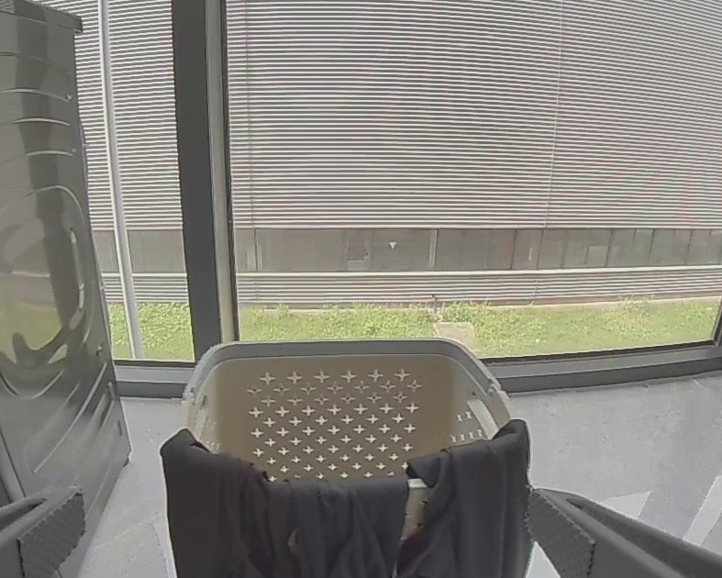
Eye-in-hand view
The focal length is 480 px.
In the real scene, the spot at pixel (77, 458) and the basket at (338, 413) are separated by 16.6 in, point to point.
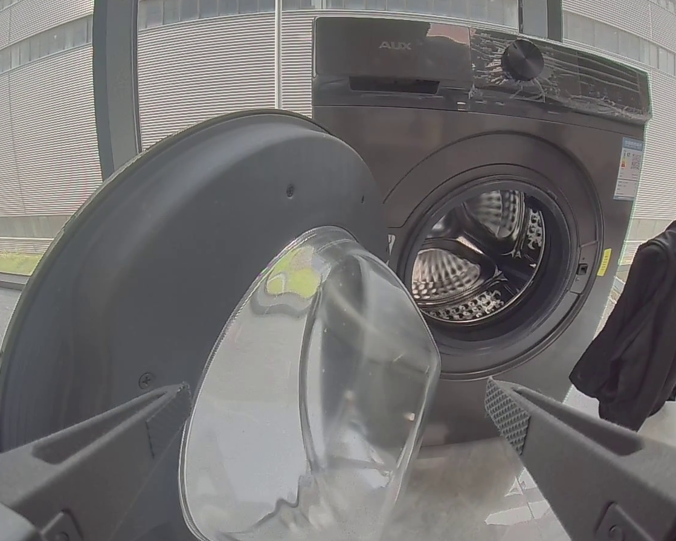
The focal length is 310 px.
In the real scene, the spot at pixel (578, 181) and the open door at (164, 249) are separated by 22.9 in, point to point.
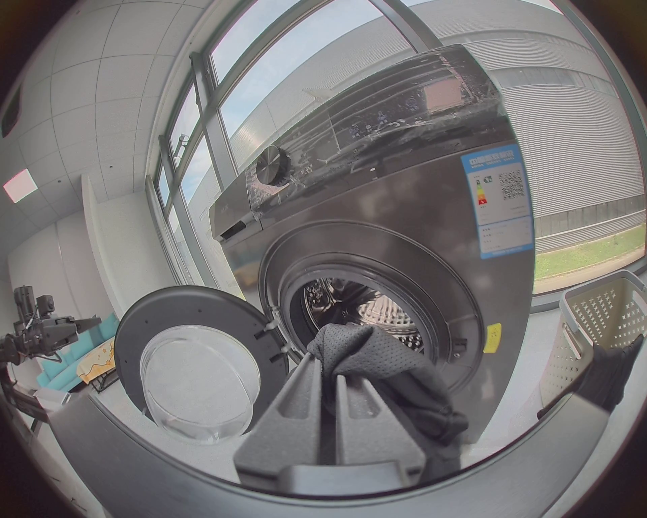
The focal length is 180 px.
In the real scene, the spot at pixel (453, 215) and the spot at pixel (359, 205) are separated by 4.2 in, point to point.
